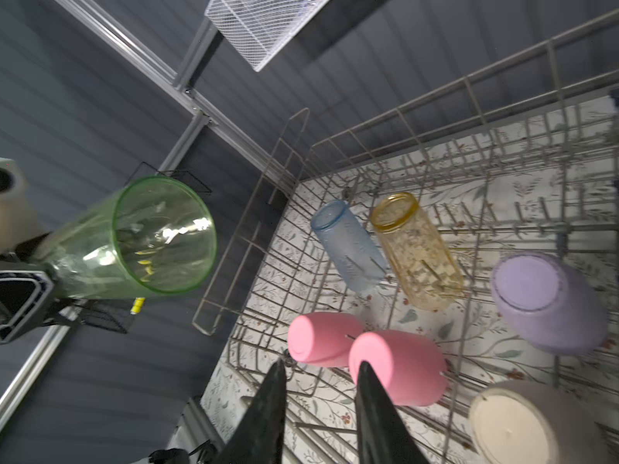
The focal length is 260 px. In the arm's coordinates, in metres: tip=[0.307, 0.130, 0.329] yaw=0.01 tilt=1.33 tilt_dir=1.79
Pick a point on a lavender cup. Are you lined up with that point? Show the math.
Lavender cup: at (544, 297)
Spot straight below the gripper: (482, 442)
Offset right in the image ≈ 0.079 m
Offset up in the image ≈ 0.076 m
Image right, in the arm's axes = (cos(yaw), sin(yaw)) = (cos(0.01), sin(0.01)) = (1.000, 0.010)
Image up, in the arm's axes = (-sin(yaw), cos(yaw)) = (-0.010, 1.000)
Move = offset right × image right + offset up × image up = 0.079 × (1.000, 0.010) + 0.076 × (-0.010, 1.000) = (0.078, 0.077) m
Target = tip + move = (0.307, 0.130) + (0.078, 0.077) = (0.385, 0.207) m
Length of the move = √(0.078² + 0.077²) = 0.110 m
Lined up (within 0.02 m)? 0.110 ≥ 0.02, so no
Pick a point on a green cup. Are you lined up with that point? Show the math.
Green cup: at (165, 234)
Spot straight below the gripper: (482, 442)
Offset right in the image ≈ -0.143 m
Offset up in the image ≈ 0.123 m
Image right, in the arm's axes = (cos(yaw), sin(yaw)) = (cos(0.01), sin(0.01)) = (1.000, 0.010)
Image up, in the arm's axes = (-sin(yaw), cos(yaw)) = (-0.010, 1.000)
Move = offset right × image right + offset up × image up = -0.143 × (1.000, 0.010) + 0.123 × (-0.010, 1.000) = (-0.144, 0.122) m
Target = tip + move = (0.307, 0.130) + (-0.144, 0.122) = (0.163, 0.252) m
Length of the move = √((-0.144)² + 0.122²) = 0.189 m
Lined up (within 0.02 m)? 0.189 ≥ 0.02, so no
